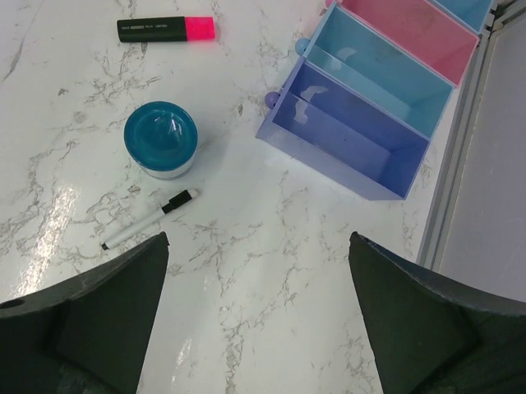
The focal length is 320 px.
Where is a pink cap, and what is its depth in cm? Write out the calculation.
Pixel: (200, 29)
Edge pixels: (186, 29), (214, 29)
Size in the image = 214 - 186 = 28 px
Real size ~ 3.2 cm
Distance = focal length * real size / size in the image = 320 * 3.2 / 28 = 36.6 cm
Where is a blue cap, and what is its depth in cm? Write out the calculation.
Pixel: (159, 130)
Edge pixels: (124, 136), (197, 136)
Size in the image = 197 - 124 = 73 px
Real size ~ 6.4 cm
Distance = focal length * real size / size in the image = 320 * 6.4 / 73 = 28.1 cm
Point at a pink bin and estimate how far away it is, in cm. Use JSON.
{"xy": [415, 25], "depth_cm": 39.2}
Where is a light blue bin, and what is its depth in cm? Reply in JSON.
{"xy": [473, 20], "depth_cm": 39.7}
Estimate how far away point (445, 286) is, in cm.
8.4
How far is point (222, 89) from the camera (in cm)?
37.6
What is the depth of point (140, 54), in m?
0.359
